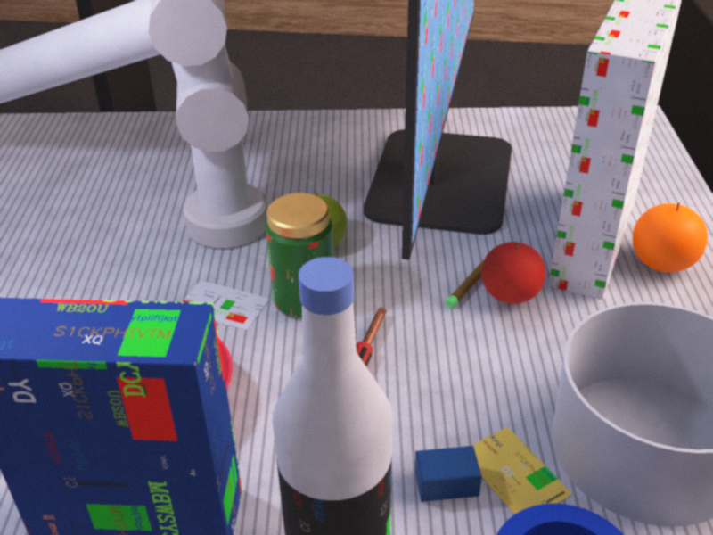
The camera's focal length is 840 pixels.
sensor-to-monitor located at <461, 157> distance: 43.9 inches.
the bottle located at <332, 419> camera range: 19.6 inches.
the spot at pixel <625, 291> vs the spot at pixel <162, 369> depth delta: 14.6 inches.
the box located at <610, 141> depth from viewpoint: 31.2 inches.
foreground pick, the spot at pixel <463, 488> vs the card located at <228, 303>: The spot at pixel <463, 488>.
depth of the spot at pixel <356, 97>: 107.8 inches.
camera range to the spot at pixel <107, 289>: 36.5 inches.
